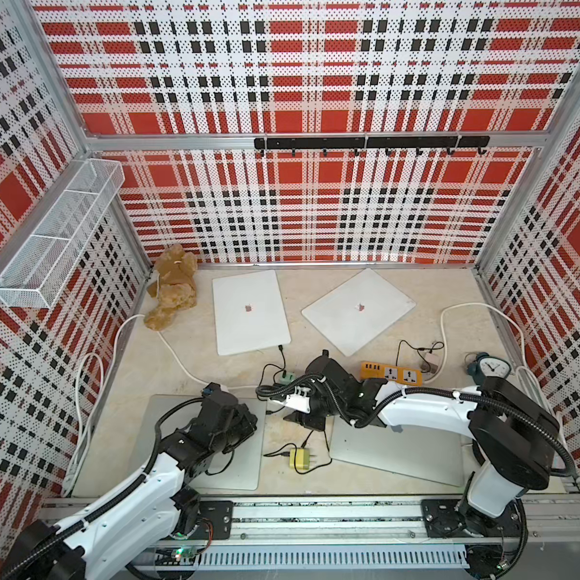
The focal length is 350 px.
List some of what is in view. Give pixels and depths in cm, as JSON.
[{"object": "black charger cable yellow adapter", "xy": [299, 458], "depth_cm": 80.9}, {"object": "black hook rail", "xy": [387, 144], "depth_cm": 90.6}, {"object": "brown teddy bear", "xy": [174, 288], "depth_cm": 97.1}]
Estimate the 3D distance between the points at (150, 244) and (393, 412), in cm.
98.3
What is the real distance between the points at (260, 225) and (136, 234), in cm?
40.5
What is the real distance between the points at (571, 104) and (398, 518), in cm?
102.7
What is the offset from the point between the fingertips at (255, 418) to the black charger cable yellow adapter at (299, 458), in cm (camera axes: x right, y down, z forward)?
10.7, 7.4, -5.5
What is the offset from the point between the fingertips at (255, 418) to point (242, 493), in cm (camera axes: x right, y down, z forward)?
-2.0, 14.1, -7.6
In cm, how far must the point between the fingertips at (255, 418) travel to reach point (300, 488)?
18.7
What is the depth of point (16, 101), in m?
0.714
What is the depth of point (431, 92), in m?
0.840
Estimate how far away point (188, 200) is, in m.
1.078
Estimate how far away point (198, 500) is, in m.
0.688
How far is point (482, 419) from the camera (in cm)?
46.1
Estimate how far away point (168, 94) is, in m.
0.836
